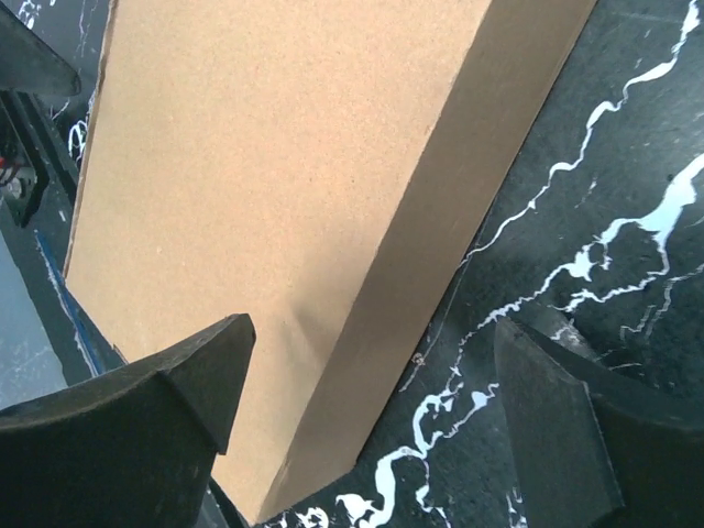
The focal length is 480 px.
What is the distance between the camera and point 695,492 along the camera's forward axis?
52 millimetres

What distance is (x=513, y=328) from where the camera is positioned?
124 mm

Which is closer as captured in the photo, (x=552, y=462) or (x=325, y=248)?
(x=552, y=462)

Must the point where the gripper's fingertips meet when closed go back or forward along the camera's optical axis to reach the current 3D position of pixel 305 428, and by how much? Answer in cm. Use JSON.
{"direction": "forward", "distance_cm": 2.8}

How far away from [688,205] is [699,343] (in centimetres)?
4.5

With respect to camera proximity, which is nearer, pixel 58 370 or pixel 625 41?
pixel 625 41

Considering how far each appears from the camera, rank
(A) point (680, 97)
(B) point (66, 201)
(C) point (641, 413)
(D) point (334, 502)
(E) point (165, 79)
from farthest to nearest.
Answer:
(B) point (66, 201), (D) point (334, 502), (E) point (165, 79), (A) point (680, 97), (C) point (641, 413)

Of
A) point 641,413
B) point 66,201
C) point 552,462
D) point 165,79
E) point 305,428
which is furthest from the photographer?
point 66,201

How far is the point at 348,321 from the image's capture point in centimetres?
15.8

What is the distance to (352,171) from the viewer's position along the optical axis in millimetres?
150

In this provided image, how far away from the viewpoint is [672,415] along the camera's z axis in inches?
2.53

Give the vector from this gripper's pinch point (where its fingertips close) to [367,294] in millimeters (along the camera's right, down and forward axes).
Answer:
(0, -9, 7)

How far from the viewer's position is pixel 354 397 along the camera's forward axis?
0.193 metres

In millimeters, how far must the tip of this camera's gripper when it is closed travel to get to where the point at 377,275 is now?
17

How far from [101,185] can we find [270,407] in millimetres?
149

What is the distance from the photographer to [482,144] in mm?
155

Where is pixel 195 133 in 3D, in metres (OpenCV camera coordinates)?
(-0.063, -0.052, 0.198)

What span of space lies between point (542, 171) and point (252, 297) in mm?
119

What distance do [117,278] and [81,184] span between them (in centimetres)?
6.0

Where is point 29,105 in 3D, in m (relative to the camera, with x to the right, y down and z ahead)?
(-0.288, -0.142, 0.453)

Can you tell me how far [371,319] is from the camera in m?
0.167

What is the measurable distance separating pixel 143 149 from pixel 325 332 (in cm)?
12.9

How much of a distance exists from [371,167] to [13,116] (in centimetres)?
46.2

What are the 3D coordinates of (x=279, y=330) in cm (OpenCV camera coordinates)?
(-2.6, 2.4, 17.6)

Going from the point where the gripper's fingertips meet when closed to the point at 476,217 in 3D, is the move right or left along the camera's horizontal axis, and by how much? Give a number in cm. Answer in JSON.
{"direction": "right", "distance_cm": 4.3}

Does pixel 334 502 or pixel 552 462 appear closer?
pixel 552 462

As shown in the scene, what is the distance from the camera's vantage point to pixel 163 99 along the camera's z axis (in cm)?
21.1
